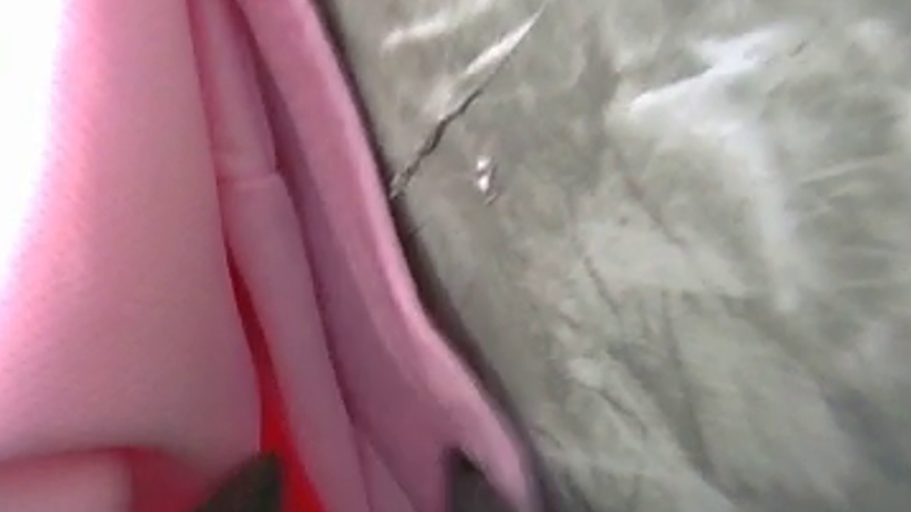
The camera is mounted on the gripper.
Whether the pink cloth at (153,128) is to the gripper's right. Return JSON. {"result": false}
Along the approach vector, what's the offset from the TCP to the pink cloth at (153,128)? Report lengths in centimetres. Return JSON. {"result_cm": 3.1}
